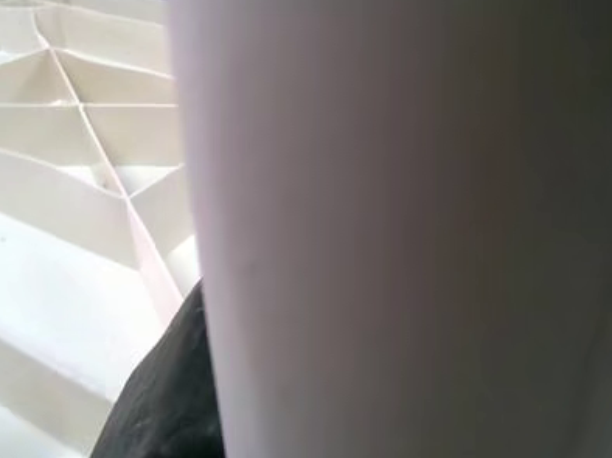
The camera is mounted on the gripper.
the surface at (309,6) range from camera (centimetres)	4.8
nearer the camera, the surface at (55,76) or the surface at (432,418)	surface at (432,418)
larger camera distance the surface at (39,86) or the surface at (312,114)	surface at (39,86)
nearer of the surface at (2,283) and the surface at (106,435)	surface at (106,435)
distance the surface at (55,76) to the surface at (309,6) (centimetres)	35.6
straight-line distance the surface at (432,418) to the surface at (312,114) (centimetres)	2.9
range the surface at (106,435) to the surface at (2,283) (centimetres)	17.2
